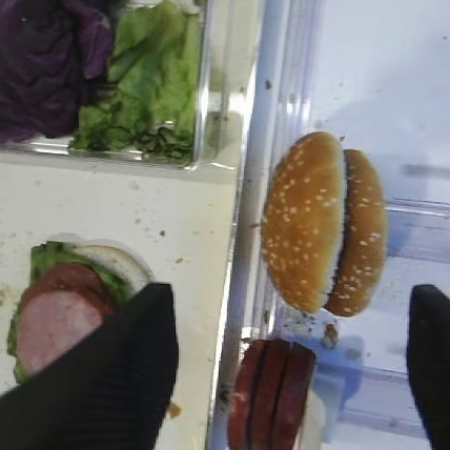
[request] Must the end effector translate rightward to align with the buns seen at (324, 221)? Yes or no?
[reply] Yes
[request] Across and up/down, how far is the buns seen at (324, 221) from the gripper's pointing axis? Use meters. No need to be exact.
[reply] Right by 0.01 m / down by 0.03 m
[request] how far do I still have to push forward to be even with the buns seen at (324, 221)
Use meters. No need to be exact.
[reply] Approx. 0.11 m
